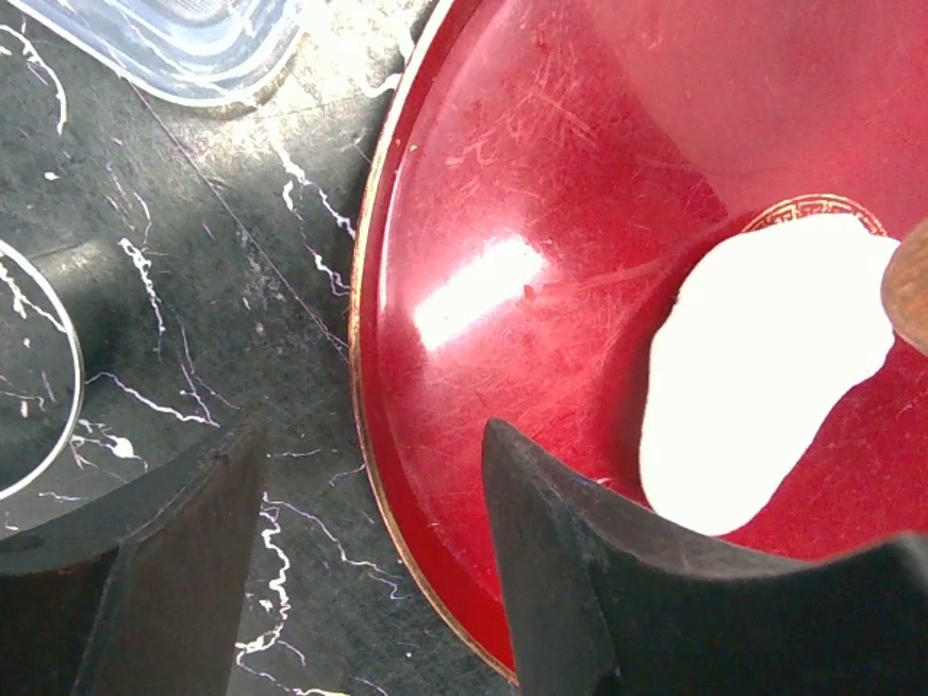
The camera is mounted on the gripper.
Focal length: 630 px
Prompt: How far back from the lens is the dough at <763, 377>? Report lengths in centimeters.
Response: 19.2

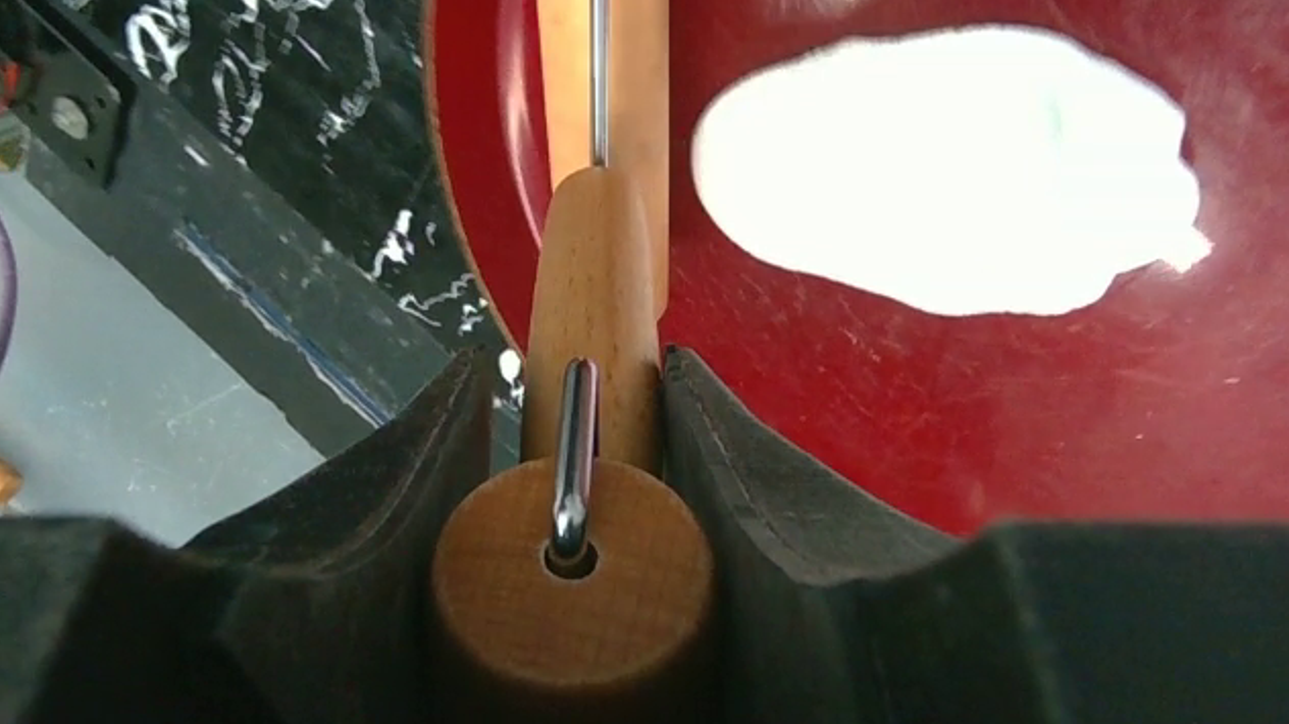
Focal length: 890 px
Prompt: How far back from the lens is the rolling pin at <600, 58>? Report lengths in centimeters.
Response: 19.9

